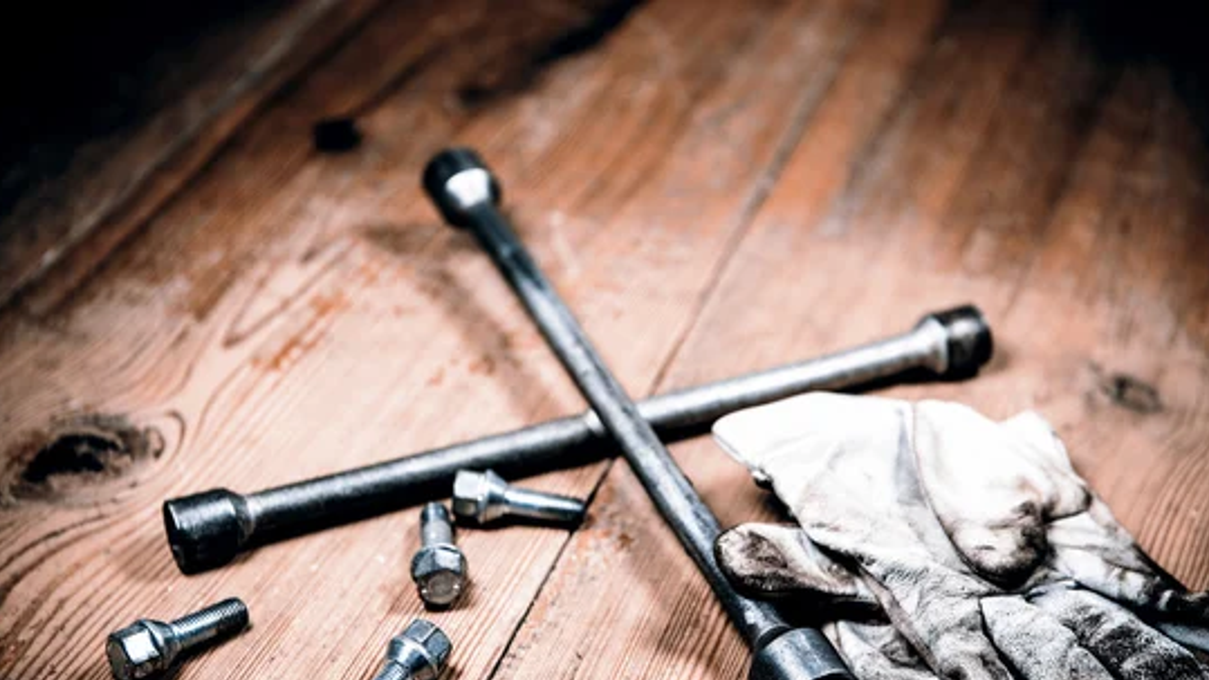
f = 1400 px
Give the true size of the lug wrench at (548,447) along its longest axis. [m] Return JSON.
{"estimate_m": 0.338}
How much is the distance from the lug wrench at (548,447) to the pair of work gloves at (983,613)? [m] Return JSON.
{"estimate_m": 0.189}
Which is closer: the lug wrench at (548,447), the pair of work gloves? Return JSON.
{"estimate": "pair of work gloves"}
